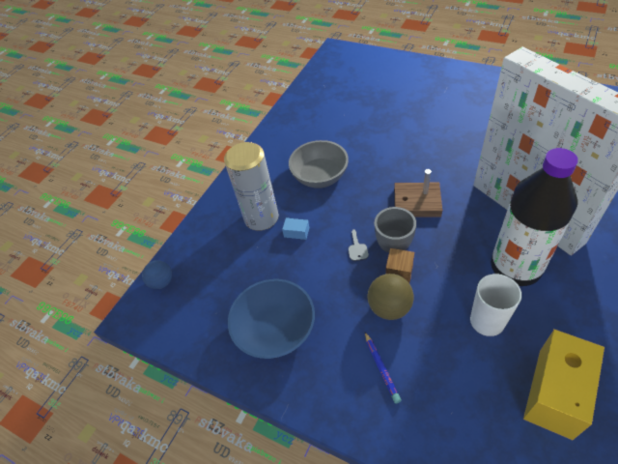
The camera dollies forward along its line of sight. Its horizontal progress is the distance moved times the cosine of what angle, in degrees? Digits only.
52

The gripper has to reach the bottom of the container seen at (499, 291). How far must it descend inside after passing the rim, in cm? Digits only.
6

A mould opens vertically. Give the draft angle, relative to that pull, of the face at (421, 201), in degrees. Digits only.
90

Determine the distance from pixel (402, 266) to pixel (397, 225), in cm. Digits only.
9

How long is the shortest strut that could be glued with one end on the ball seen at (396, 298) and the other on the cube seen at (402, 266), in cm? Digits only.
1

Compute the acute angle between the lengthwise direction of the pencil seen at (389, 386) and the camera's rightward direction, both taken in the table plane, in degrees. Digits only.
70

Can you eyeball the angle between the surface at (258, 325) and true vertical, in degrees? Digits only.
89

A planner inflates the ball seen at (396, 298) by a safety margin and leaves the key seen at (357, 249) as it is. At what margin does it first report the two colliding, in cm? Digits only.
6

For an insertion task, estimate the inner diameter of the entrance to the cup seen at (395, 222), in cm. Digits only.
5

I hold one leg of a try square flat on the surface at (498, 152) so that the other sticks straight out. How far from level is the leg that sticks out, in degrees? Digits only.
0

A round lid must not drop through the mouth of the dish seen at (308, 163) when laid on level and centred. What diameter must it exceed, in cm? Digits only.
9

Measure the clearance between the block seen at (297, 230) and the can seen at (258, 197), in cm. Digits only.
2

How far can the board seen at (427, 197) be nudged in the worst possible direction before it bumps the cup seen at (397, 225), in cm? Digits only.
2

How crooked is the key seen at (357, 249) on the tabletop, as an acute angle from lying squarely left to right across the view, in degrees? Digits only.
85

